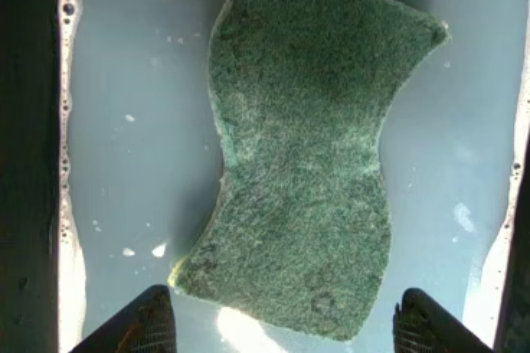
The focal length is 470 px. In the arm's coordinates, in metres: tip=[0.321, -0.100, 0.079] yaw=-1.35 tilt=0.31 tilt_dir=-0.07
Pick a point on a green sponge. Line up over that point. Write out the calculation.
Green sponge: at (303, 160)
Where the gripper would land: (266, 220)
Gap right in the picture ≈ 0.012 m
Gap up in the picture ≈ 0.020 m
Picture right, in the arm's axes = (cos(yaw), sin(yaw)) = (cos(-1.35), sin(-1.35)) = (0.219, -0.976)
Picture up, in the arm's axes = (-sin(yaw), cos(yaw)) = (0.976, 0.219)
Move = gap right × picture right + gap up × picture up = 0.012 × (0.219, -0.976) + 0.020 × (0.976, 0.219) = (0.022, -0.007) m
Goal = tip + move = (0.321, -0.100) + (0.022, -0.007) = (0.343, -0.107) m
Length of the move = √(0.022² + (-0.007)²) = 0.023 m
Lined up before moving (within 0.02 m)? 0.023 ≥ 0.02, so no
